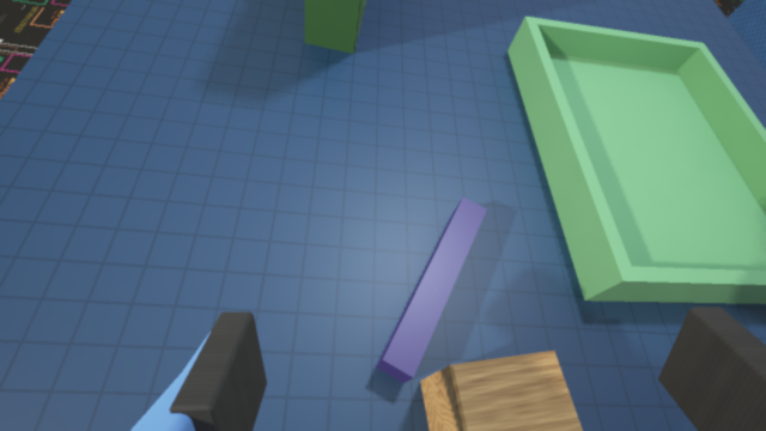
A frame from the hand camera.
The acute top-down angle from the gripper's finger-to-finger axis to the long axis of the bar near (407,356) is 62 degrees.
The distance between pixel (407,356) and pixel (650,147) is 0.230 m.
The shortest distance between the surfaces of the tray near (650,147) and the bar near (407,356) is 0.055 m.
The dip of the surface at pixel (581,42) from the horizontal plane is 90 degrees.
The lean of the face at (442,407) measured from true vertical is 0 degrees.
